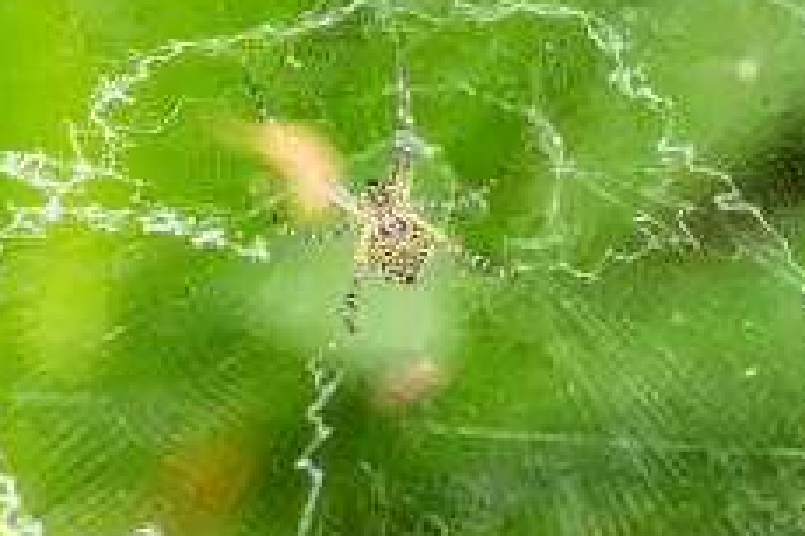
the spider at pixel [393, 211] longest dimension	0.8 inches.
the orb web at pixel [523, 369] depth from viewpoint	6.8 inches.
